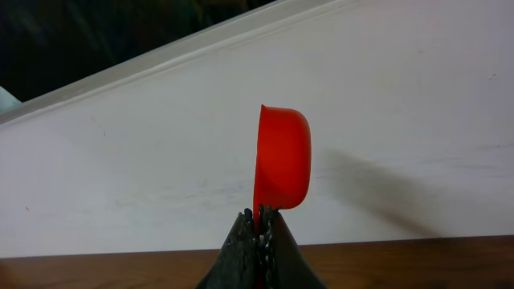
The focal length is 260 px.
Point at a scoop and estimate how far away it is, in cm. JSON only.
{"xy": [283, 167], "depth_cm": 10.5}
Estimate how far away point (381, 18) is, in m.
0.27
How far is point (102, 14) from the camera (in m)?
1.45
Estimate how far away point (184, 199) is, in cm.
47.2
